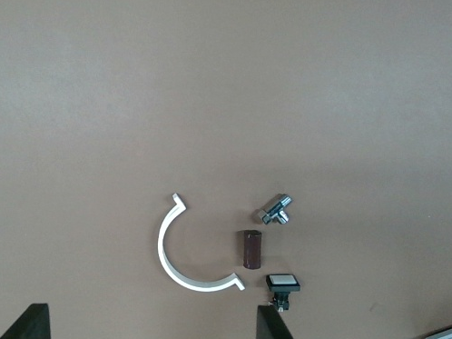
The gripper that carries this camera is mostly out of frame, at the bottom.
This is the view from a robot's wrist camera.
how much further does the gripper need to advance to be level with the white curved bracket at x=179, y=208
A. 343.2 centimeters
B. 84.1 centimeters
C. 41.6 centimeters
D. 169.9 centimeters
C
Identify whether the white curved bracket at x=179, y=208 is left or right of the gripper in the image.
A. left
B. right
B
